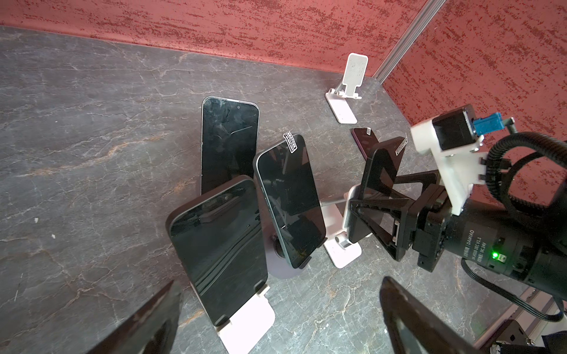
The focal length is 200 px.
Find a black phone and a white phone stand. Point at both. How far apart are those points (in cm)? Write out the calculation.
Black phone: pixel (213, 227), depth ≈ 15.3 cm
White phone stand: pixel (357, 62), depth ≈ 50.5 cm
Gap in the image plane ≈ 39.2 cm
Depth gap = 50.5 − 15.3 = 35.2 cm
Straight-line distance = √(gap in the image plane² + depth gap²) = √(39.2² + 35.2²) = 52.7 cm
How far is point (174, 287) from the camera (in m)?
0.088
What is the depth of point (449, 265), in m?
0.422
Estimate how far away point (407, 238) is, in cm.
20.4
